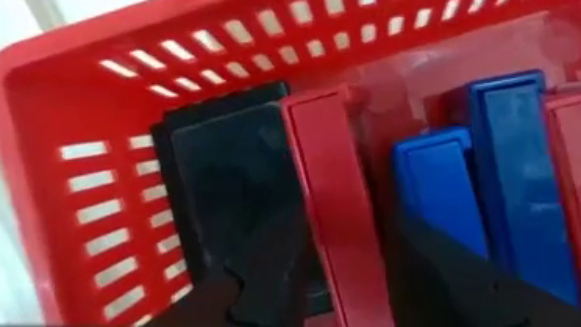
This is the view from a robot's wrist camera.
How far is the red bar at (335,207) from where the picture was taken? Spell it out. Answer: Four inches.
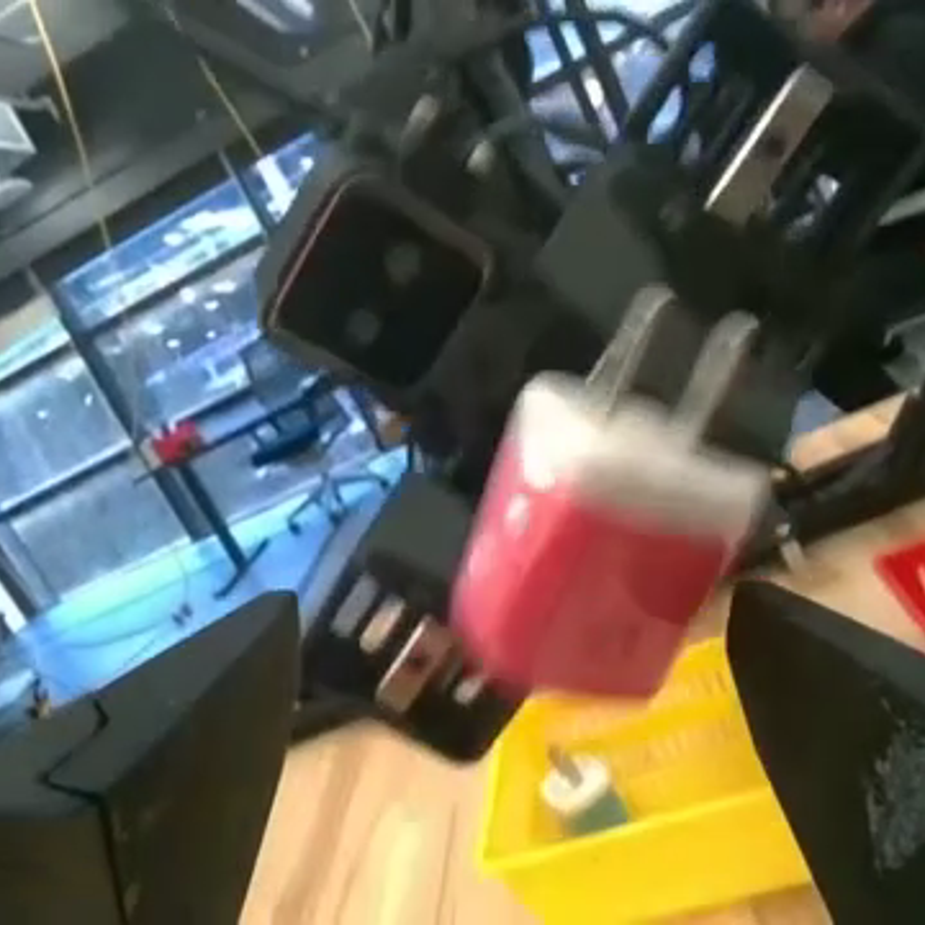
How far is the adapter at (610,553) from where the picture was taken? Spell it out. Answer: Four inches.
